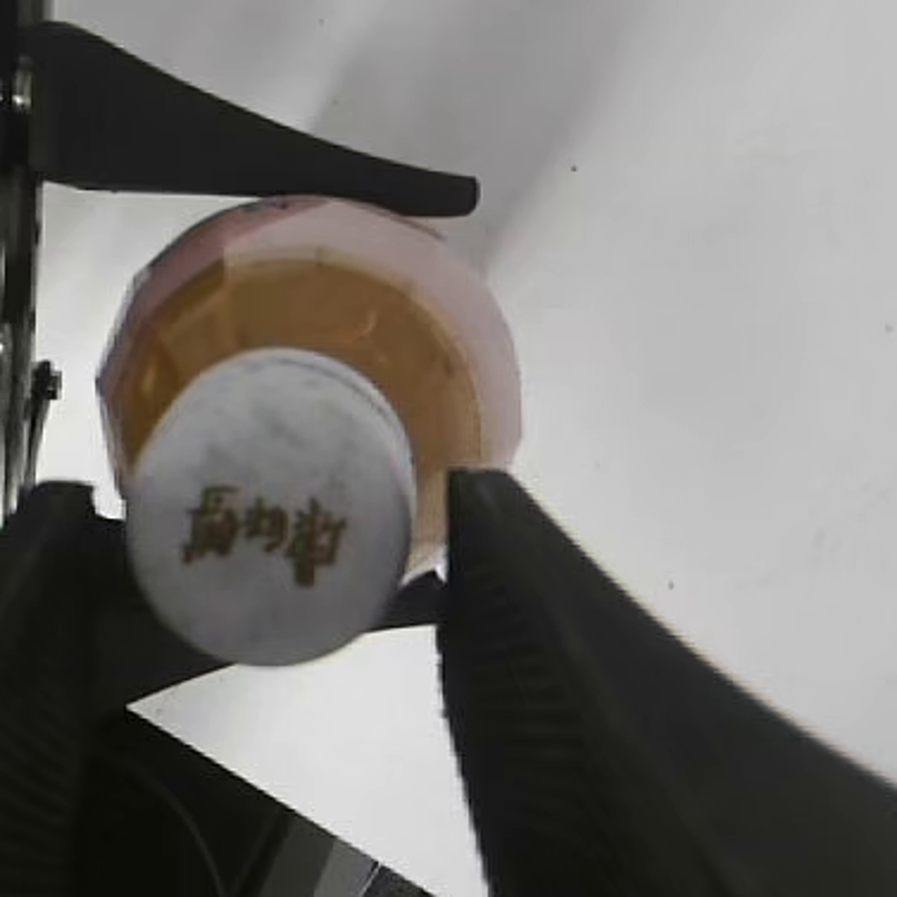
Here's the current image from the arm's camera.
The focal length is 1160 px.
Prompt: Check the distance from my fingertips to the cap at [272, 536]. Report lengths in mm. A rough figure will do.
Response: Around 15 millimeters.

